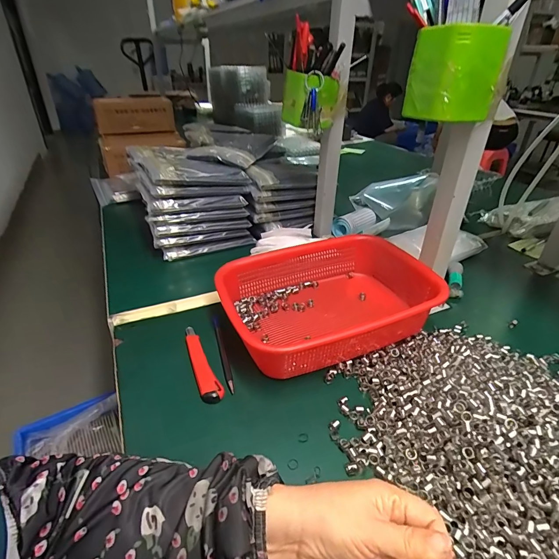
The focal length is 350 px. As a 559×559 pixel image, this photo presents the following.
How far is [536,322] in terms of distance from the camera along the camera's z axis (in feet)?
1.914

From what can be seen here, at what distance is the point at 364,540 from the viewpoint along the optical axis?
0.728ft

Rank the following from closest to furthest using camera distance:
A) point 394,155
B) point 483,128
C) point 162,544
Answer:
point 162,544 < point 483,128 < point 394,155

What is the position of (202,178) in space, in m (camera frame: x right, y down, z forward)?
(-0.150, -0.195, 0.680)

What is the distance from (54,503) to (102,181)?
3.558 feet

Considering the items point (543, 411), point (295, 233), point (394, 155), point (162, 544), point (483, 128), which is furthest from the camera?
point (394, 155)

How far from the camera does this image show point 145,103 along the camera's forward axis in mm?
1404

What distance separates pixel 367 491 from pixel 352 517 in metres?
0.023

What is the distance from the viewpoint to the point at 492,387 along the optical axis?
1.215 feet

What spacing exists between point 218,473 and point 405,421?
20.3 cm

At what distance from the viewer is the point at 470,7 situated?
14.18 inches

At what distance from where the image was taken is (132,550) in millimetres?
238

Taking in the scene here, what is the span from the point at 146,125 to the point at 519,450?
1542 mm

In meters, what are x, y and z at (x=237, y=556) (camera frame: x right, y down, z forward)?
(-0.026, 0.173, 0.220)

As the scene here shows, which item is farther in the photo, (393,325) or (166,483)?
(393,325)

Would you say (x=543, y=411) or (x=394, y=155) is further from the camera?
(x=394, y=155)

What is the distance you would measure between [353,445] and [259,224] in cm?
49.8

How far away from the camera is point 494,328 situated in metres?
0.556

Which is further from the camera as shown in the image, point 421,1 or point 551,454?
point 421,1

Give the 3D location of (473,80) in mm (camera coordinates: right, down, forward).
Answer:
(188, -193, 341)

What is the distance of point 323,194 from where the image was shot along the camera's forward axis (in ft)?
2.448

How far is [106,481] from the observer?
0.261 meters

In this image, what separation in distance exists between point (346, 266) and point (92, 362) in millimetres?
1953
